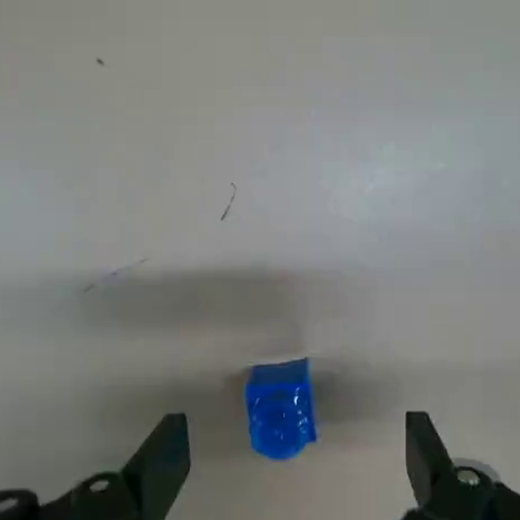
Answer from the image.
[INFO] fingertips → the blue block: 1.4 in
